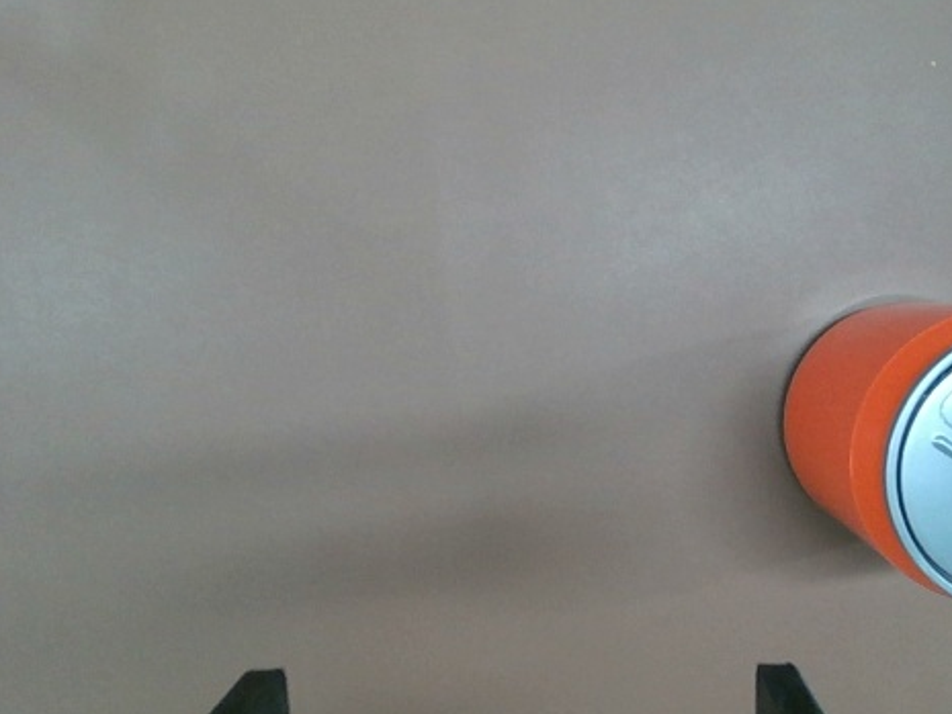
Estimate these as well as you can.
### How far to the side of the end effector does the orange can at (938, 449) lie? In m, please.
0.212 m right.

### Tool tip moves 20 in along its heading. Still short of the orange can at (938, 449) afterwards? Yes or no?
No.

